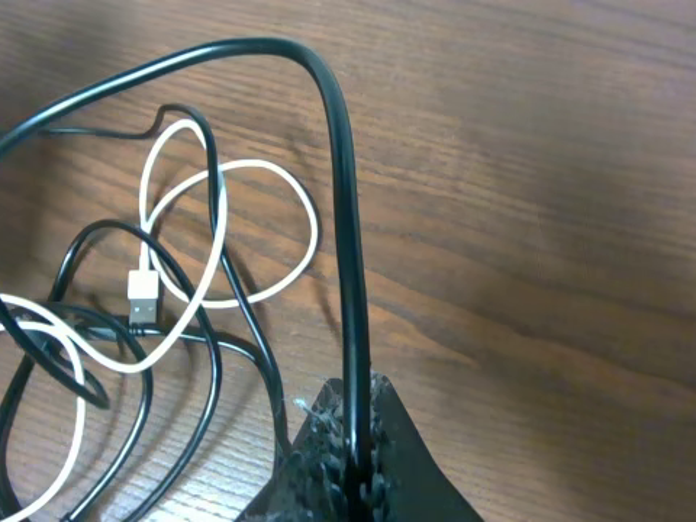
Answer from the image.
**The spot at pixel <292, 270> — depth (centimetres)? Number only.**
23.4

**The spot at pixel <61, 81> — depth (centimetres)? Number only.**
27.7

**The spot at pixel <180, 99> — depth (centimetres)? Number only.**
26.9

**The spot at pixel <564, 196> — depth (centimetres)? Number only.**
24.0

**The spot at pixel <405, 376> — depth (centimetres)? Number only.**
21.6

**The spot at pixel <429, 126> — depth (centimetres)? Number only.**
25.6

